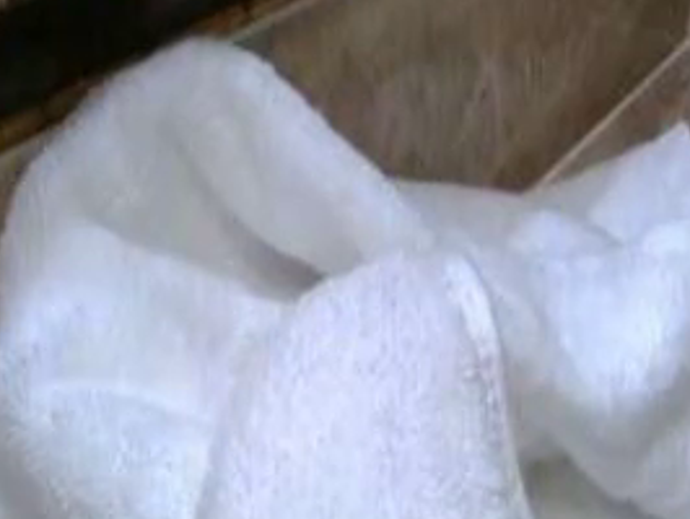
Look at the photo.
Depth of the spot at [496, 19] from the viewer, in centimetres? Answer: 37.2 centimetres
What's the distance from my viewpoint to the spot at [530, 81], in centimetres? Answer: 41.2 centimetres
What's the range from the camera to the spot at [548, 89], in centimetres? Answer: 43.0 centimetres
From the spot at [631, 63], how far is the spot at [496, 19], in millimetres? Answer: 170 millimetres
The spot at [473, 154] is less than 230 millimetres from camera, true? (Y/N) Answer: N
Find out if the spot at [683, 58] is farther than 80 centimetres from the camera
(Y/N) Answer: N
